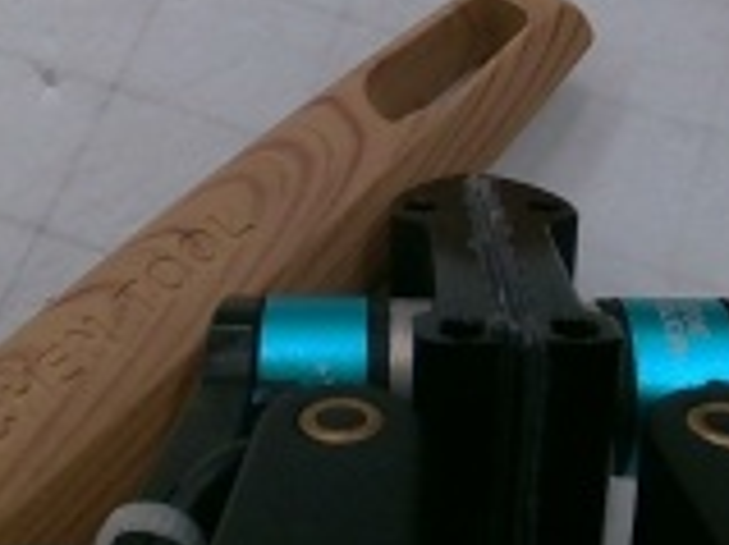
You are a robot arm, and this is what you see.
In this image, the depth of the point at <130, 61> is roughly 12 cm.
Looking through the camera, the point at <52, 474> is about 8 cm away.
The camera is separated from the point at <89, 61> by 12 cm.
